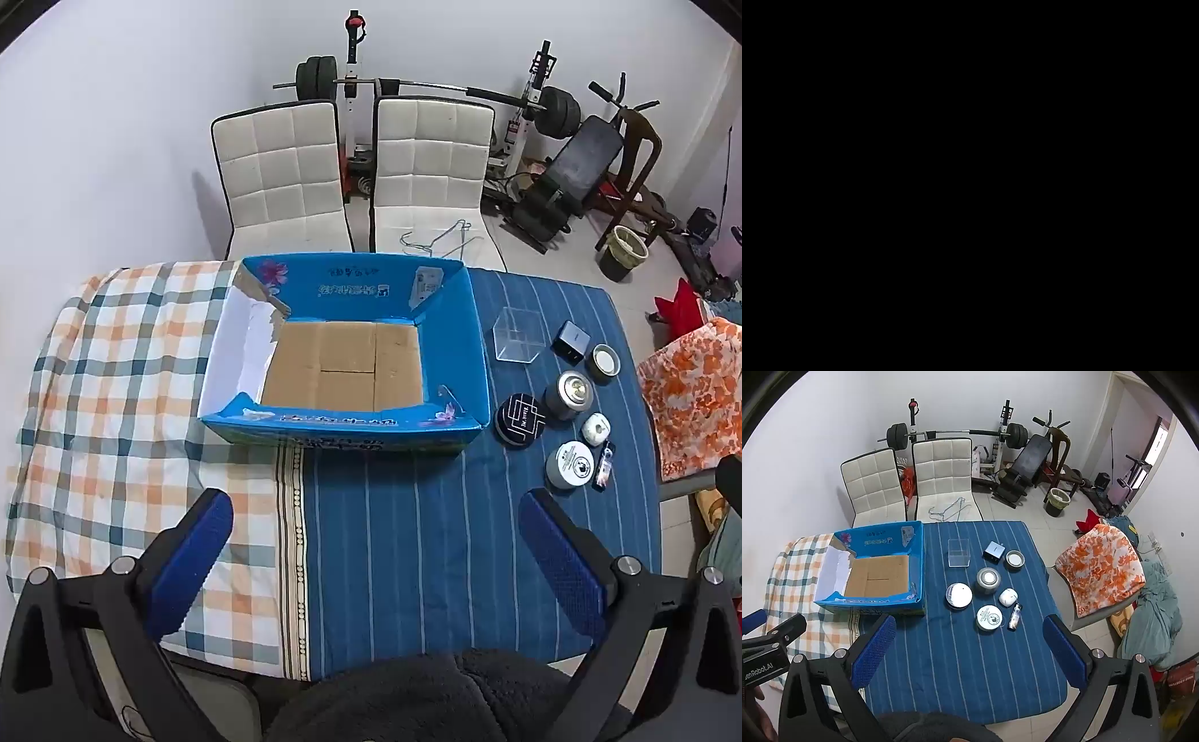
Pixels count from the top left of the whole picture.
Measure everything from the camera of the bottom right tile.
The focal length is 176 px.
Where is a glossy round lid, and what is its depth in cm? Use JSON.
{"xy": [959, 595], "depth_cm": 48.9}
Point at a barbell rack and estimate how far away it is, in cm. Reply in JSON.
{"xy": [984, 432], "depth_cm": 149.3}
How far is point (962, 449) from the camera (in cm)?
98.0
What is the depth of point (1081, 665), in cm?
6.0
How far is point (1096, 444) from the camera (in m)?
1.693
